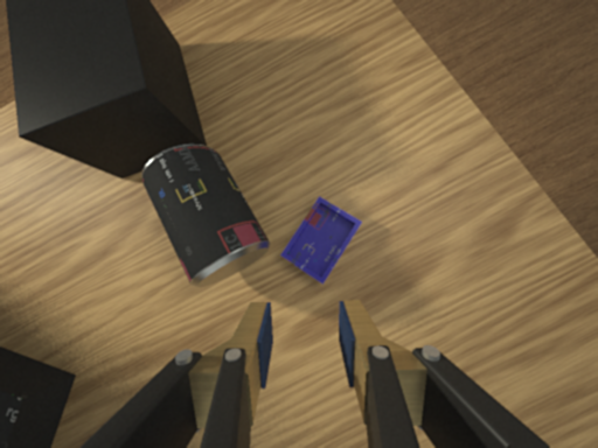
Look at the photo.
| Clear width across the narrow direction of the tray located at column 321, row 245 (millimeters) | 40 mm |
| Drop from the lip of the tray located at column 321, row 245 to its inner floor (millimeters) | 9 mm |
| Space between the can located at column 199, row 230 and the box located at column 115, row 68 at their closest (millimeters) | 34 mm |
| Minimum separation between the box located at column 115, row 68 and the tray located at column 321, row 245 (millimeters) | 143 mm |
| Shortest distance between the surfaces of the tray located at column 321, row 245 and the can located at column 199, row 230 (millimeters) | 13 mm |
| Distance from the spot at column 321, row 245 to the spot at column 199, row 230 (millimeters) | 114 mm |
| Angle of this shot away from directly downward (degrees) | 11 degrees |
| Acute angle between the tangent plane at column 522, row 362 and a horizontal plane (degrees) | 0 degrees |
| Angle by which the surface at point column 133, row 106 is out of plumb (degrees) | 0 degrees |
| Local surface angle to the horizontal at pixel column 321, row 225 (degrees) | 0 degrees |
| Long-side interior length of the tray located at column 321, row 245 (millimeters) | 61 mm |
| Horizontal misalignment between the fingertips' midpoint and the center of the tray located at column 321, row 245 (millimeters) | 49 mm |
